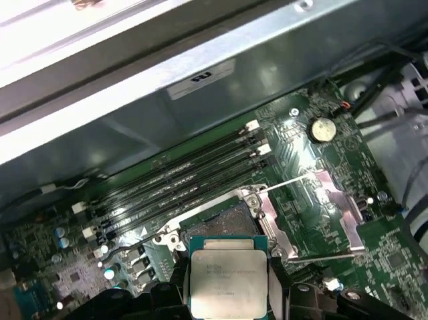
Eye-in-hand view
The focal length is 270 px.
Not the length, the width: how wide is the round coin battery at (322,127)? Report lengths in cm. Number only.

2.2

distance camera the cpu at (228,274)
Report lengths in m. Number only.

0.148

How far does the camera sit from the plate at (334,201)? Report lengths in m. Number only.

0.174

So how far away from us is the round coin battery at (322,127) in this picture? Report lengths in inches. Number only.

8.5

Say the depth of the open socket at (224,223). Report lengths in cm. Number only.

21.4

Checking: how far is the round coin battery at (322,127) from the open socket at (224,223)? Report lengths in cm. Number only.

11.2

